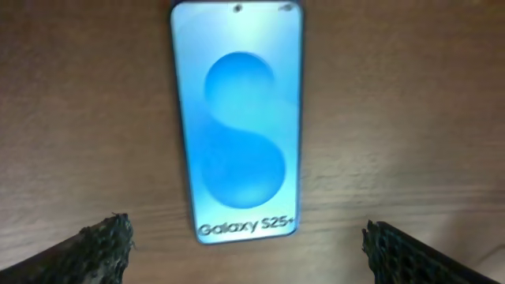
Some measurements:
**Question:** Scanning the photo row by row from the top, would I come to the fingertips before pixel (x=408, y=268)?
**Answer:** Yes.

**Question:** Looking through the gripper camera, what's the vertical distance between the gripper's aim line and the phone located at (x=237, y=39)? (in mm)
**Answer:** 61 millimetres up.

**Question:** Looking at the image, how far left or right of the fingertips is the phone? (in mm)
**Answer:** 8 millimetres to the left.

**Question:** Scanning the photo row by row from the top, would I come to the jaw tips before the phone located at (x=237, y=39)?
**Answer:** No.

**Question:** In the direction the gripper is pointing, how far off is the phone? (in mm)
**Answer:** ~86 millimetres.

